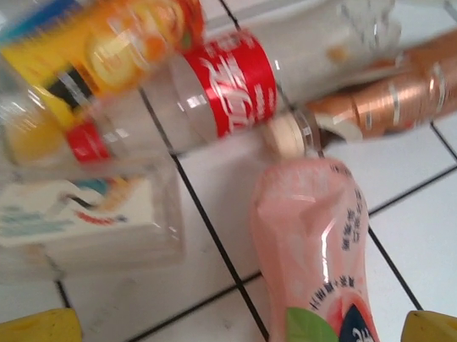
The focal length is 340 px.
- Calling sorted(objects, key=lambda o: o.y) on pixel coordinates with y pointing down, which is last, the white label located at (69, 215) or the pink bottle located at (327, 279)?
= the pink bottle
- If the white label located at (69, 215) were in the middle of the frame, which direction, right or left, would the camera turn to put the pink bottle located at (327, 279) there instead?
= right
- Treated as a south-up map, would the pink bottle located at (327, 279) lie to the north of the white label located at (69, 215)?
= yes
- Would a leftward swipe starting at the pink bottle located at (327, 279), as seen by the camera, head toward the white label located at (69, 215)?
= yes
